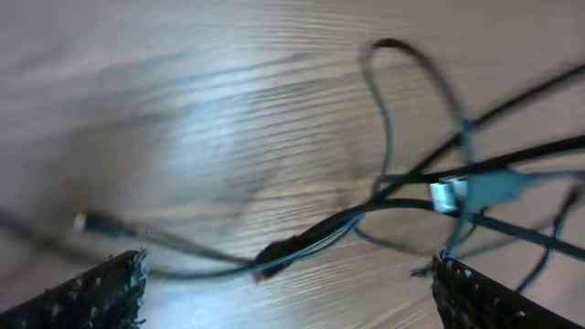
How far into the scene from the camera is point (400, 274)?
1.123ft

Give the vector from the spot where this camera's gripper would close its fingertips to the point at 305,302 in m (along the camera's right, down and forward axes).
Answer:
(0.013, 0.103, 0.199)

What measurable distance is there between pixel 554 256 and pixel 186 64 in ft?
1.98

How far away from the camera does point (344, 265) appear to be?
309 mm

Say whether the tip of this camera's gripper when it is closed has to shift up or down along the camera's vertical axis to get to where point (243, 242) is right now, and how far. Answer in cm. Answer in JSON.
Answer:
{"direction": "down", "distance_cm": 3.5}

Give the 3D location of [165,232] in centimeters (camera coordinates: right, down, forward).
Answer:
(-10.2, 5.4, 23.6)

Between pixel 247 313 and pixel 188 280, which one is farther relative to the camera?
pixel 247 313

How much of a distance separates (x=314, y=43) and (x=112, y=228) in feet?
0.75

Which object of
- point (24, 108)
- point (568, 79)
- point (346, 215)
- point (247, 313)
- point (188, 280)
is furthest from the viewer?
point (568, 79)

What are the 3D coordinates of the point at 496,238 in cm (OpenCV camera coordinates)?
(28.2, 10.3, 40.8)

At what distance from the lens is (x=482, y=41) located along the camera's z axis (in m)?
0.36

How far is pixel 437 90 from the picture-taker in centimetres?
33.7

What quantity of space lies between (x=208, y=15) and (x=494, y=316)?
9.92 inches

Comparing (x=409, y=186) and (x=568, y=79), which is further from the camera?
(x=568, y=79)

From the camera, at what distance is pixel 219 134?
24.6 cm

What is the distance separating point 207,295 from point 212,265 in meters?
0.03

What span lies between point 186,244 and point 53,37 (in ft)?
0.57

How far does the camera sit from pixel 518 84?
39.4 centimetres

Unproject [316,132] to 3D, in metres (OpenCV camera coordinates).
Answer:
(0.022, -0.031, 0.281)

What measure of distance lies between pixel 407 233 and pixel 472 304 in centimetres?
27.9

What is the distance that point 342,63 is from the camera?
11.20 inches

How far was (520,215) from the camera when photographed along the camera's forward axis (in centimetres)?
42.5

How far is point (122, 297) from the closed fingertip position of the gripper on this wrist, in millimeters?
49

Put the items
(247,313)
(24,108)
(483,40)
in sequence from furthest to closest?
(483,40)
(247,313)
(24,108)

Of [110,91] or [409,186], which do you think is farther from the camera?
[409,186]

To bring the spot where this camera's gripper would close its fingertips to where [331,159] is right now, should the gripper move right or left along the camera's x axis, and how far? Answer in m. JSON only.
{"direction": "right", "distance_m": 0.038}

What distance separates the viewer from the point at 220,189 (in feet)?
0.82
